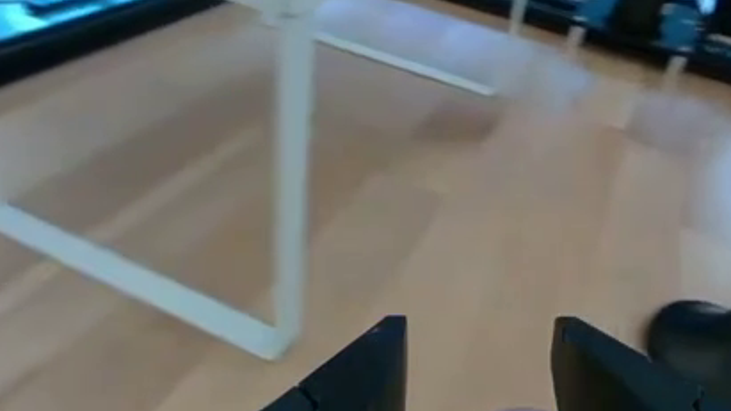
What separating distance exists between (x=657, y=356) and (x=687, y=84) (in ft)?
1.284

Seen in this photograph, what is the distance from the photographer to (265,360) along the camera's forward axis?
0.239m

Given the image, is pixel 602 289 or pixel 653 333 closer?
pixel 653 333

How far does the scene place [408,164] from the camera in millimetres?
370

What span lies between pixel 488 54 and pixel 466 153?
194 mm

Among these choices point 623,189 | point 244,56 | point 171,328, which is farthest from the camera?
point 244,56

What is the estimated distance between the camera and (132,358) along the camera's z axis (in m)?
0.234

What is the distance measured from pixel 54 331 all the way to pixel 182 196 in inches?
3.97

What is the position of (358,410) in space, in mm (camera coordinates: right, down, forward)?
(-1, 24, 68)

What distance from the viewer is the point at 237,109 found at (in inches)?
15.86

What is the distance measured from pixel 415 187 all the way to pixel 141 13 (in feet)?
0.931

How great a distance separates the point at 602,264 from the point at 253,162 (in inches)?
8.29

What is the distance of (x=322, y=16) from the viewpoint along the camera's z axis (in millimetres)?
565

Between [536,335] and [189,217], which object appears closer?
[536,335]

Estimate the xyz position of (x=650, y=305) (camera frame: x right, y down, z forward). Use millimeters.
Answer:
(149, 52, 285)

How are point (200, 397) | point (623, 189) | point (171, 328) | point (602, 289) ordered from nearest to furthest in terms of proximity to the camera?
point (200, 397) → point (171, 328) → point (602, 289) → point (623, 189)

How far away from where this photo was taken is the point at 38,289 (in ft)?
0.850

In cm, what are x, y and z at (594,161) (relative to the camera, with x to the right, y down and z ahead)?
(16.5, -3.2, 40.1)

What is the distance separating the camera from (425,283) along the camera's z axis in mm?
284

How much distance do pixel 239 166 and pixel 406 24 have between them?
30.2cm

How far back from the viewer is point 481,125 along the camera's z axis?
1.391ft

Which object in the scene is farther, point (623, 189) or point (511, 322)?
point (623, 189)

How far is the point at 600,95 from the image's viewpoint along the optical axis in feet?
1.629
